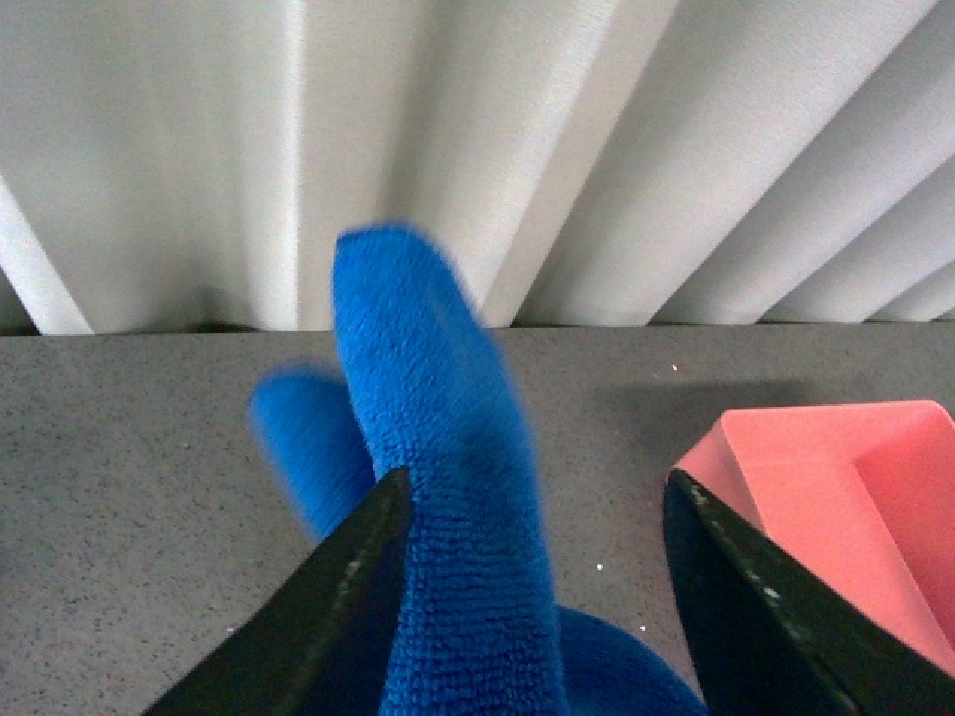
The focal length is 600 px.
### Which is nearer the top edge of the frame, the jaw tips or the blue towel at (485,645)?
the jaw tips

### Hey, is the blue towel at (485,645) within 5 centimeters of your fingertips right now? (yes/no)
yes

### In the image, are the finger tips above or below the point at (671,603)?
above

